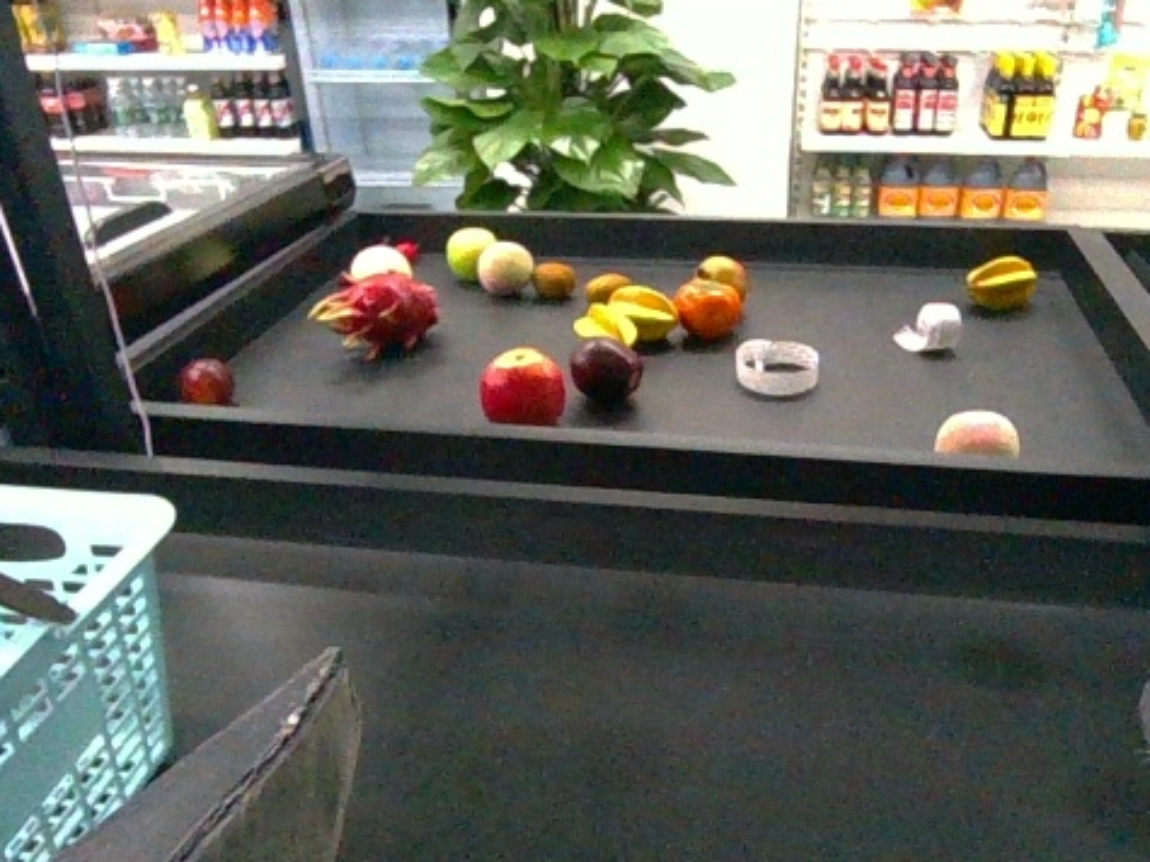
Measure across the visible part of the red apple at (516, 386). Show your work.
Physical size ≈ 9.1 cm
Edges: (480, 386), (562, 386)
Size in the image = 562 − 480 = 82 px
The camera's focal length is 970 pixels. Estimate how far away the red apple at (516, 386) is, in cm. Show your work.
Distance = focal length × physical size / size in the image = 970 × 9.1 / 82 = 107.6 cm
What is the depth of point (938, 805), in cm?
61.8
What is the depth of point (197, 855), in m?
0.070
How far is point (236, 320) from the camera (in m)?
1.310
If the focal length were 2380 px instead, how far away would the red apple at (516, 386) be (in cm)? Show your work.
Distance = focal length × physical size / size in the image = 2380 × 9.1 / 82 = 264.1 cm
